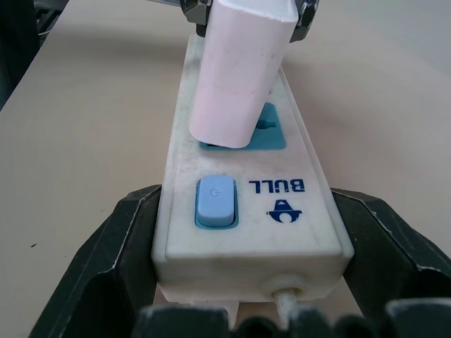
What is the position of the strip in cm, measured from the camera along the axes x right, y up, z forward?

(0.7, -1.3, 8.3)

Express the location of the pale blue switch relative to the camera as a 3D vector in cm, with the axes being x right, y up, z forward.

(-0.2, -1.0, 8.0)

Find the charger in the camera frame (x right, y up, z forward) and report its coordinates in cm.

(0.5, 2.7, 7.4)

